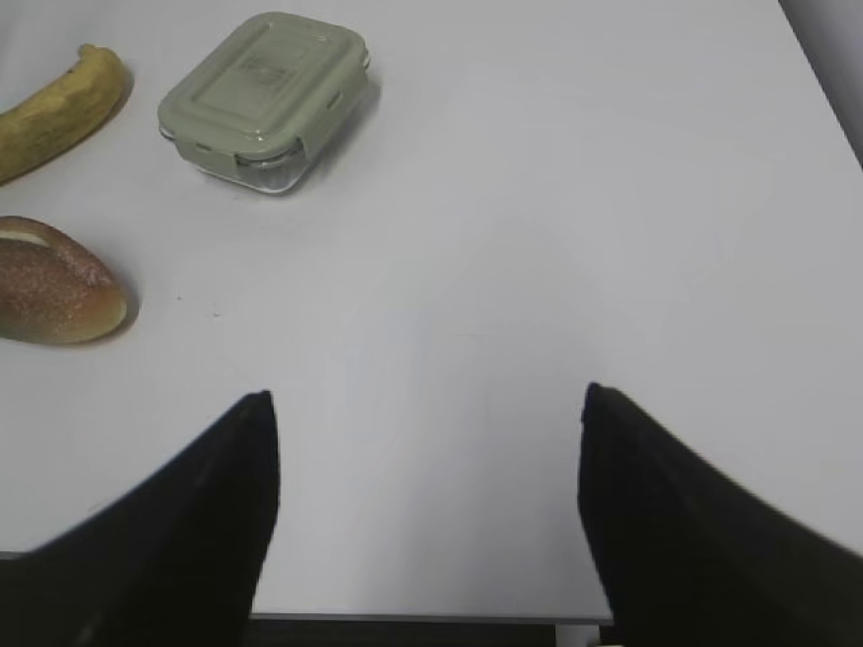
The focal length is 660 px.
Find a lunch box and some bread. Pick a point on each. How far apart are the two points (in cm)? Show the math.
Lunch box: pixel (263, 99), depth ≈ 43.4 cm
Bread: pixel (54, 283), depth ≈ 36.0 cm
Gap across the image ≈ 15.4 cm
Depth gap = 43.4 - 36.0 = 7.4 cm
Straight-line distance = √(gap across the image² + depth gap²) = √(15.4² + 7.4²) = 17.1 cm
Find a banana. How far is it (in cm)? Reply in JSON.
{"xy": [61, 109], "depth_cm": 47.5}
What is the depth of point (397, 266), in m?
0.424
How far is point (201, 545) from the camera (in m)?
0.084
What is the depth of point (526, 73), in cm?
53.0
